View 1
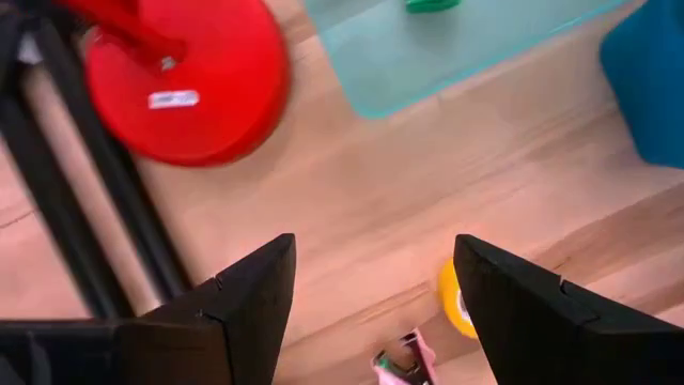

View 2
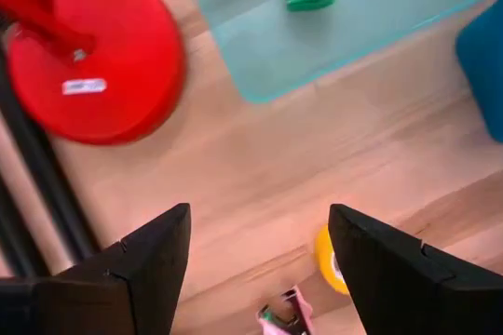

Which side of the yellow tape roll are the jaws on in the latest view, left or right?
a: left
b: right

a: left

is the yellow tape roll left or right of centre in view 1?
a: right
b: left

a: right

